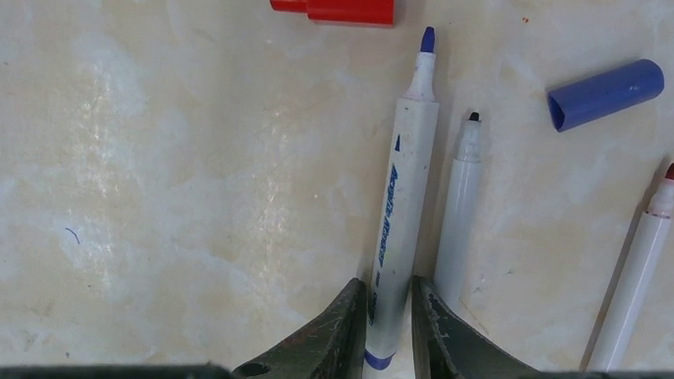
- If you cut the photo vertically between the purple-blue cap seen at column 605, row 94 and the black-tipped white marker seen at column 460, row 210, would the black-tipped white marker seen at column 460, row 210 be on the left-hand piece?
- yes
- Viewing this image upside down (turned, not mirrored), which side of the purple-blue cap seen at column 605, row 94 is the black-tipped white marker seen at column 460, row 210 on, left or right?
- right
